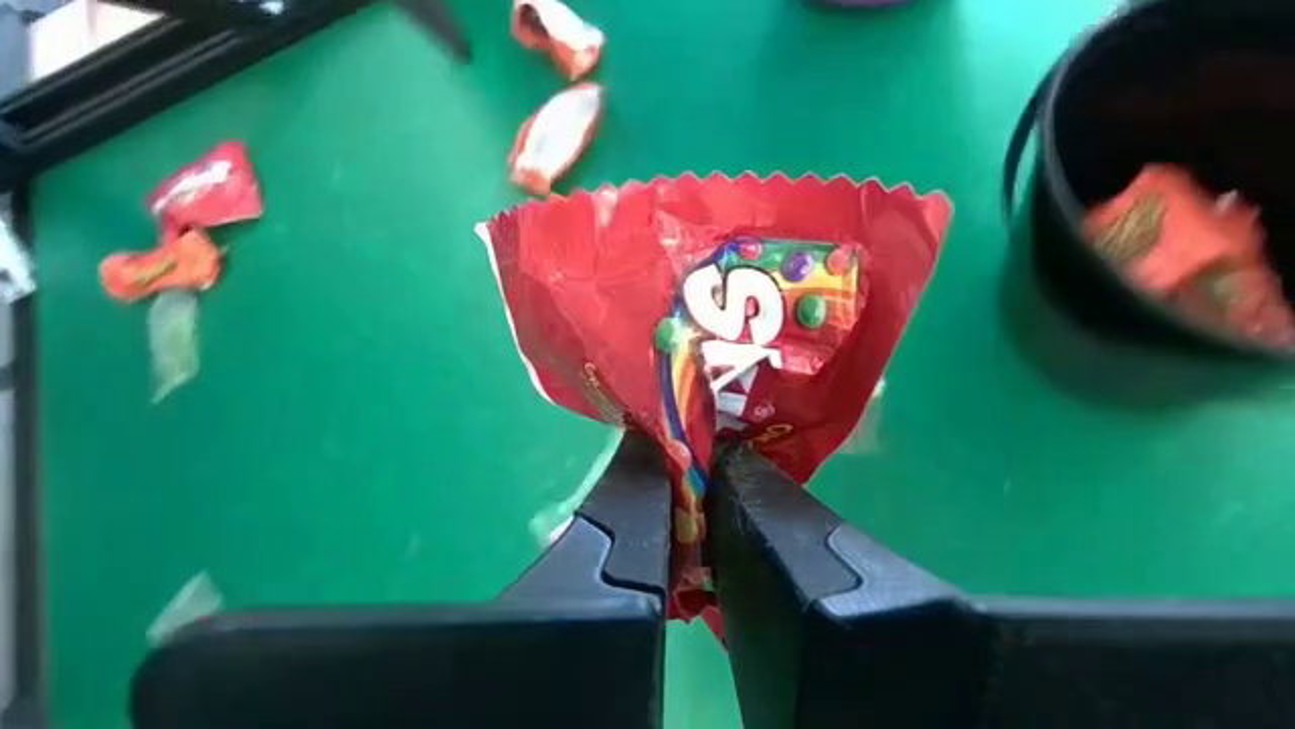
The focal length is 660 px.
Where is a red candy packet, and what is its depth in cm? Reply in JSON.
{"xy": [209, 195], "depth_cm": 43.1}
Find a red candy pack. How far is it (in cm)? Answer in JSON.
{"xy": [713, 292], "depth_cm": 9.3}
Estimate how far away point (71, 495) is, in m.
0.385
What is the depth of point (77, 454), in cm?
39.5
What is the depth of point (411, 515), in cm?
33.9
